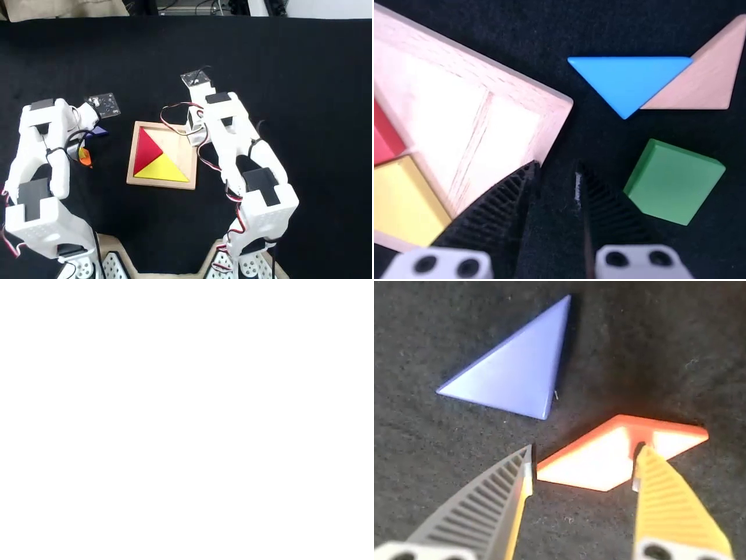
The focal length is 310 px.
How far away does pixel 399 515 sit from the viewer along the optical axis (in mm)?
185

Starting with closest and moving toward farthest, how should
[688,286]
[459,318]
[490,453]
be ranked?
1. [688,286]
2. [459,318]
3. [490,453]

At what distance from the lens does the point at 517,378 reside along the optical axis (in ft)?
0.411

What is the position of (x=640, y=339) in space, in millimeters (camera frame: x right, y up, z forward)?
(30, 30, 114)

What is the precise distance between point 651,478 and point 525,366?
6.3cm

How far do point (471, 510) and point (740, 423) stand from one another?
10.3 centimetres

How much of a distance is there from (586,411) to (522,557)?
0.329 ft

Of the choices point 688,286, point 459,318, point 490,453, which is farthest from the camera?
point 490,453

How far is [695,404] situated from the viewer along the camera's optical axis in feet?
0.395

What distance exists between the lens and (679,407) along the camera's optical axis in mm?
122

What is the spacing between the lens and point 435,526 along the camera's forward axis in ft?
0.276

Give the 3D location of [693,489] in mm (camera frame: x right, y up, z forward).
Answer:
(58, -30, 137)

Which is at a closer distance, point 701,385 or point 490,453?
point 701,385

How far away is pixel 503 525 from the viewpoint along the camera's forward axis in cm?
9.1

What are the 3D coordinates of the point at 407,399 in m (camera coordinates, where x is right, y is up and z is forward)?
(-0.074, 0.010, 0.148)

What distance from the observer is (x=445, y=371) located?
0.448 feet

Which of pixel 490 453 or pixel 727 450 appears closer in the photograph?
pixel 727 450

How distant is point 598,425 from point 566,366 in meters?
0.029

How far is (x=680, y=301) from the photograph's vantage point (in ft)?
0.347

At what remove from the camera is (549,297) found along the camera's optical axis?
11.4cm

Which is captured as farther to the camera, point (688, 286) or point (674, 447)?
point (674, 447)

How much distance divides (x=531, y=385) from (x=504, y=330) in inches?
0.98

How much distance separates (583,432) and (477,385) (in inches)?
1.99
